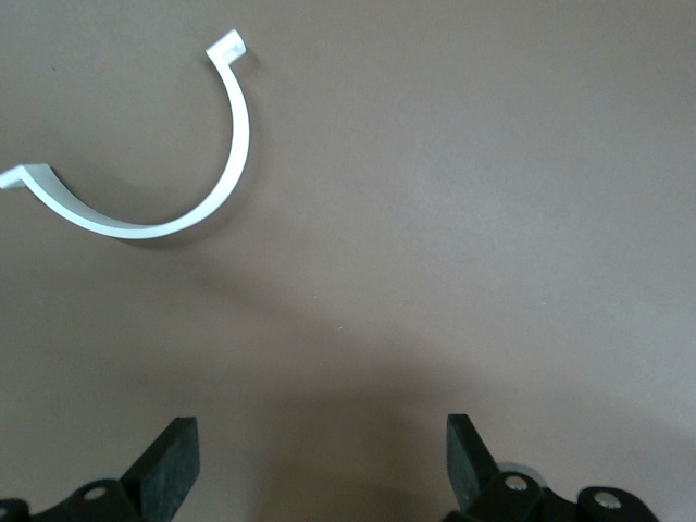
If I drew a straight line from the spot at (458, 481) to the spot at (208, 107), how long would it be? Use millimeters.
Answer: 293 millimeters
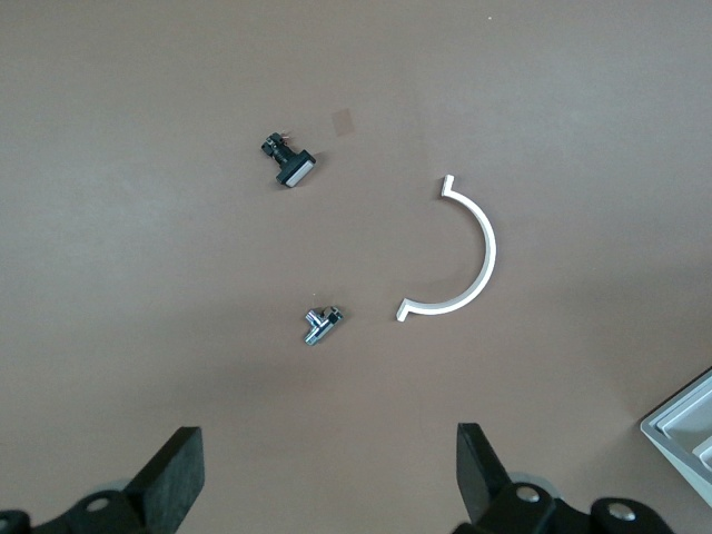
If I drew a straight line from the spot at (590, 154) to the spot at (379, 261), how long would it be? Use millimeters.
Answer: 297 millimeters
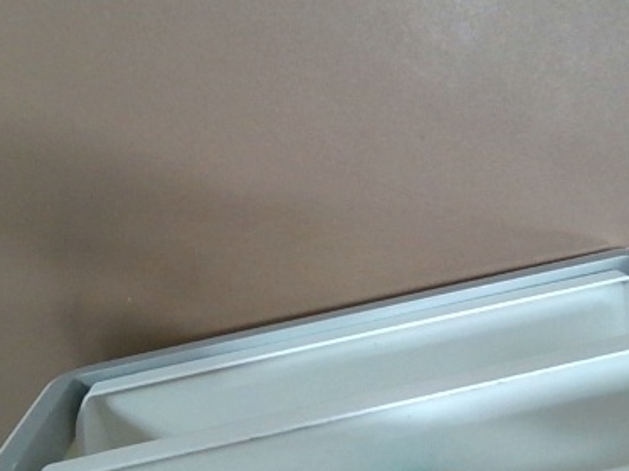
If I drew a straight line from the spot at (508, 444) to the spot at (475, 206), how long would it be? Use millimeters.
Answer: 115 millimeters
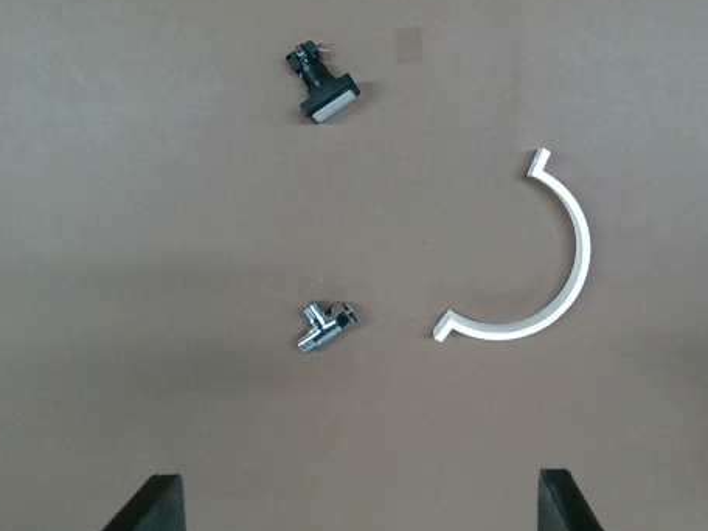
If I drew a straight line from the spot at (475, 134) to the spot at (441, 138), how long would it be? Use millimeters.
Answer: 31 millimeters
